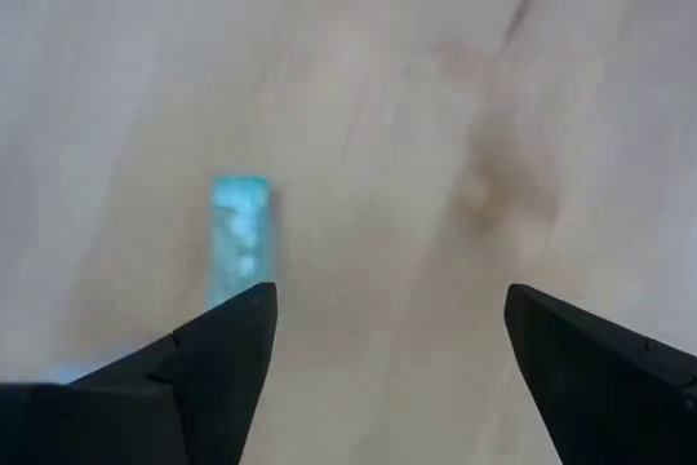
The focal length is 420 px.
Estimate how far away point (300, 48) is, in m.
0.183
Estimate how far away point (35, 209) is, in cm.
18.6
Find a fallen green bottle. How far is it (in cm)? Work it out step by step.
Position in the image: (242, 243)
Edge pixels: (211, 242), (275, 242)
Size in pixels = 275 - 211 = 64 px
Actual size ~ 2.8 cm
Distance = focal length * actual size / size in pixels = 420 * 2.8 / 64 = 18.4 cm
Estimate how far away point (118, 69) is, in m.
0.186
